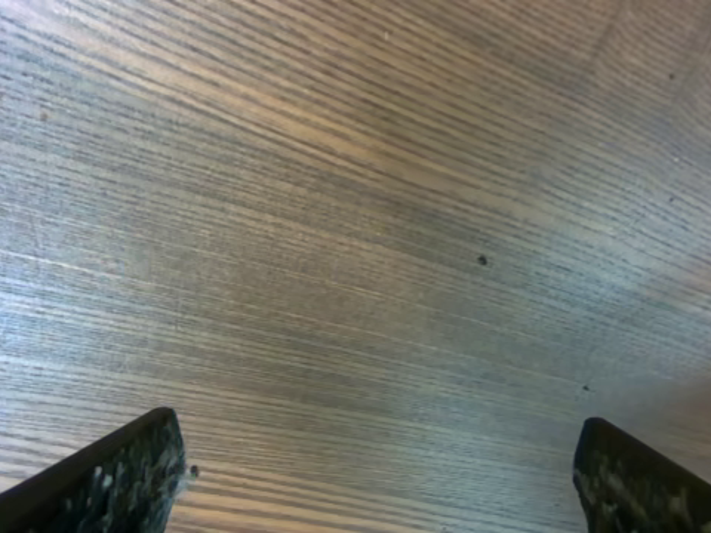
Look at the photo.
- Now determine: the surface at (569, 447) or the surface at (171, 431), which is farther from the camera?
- The surface at (569, 447).
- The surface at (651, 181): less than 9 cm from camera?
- No.
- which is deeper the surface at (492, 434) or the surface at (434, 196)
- The surface at (492, 434).
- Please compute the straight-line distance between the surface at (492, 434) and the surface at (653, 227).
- 10.5 cm.
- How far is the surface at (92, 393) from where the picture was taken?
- 16.6 cm.
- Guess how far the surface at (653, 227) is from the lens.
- 17.5 cm.
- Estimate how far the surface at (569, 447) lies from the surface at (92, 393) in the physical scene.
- 19.4 cm.
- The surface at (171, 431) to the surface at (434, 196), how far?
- 10.4 cm.
